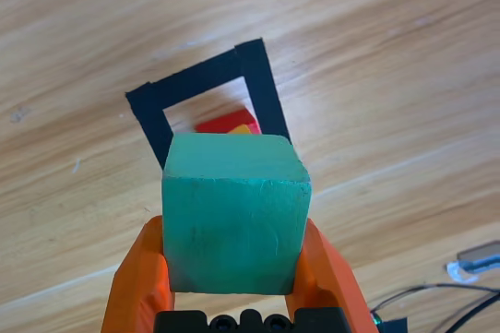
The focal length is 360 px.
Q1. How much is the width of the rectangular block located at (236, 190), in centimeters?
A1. 3.9 centimeters

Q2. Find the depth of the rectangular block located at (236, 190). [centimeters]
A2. 9.7 centimeters

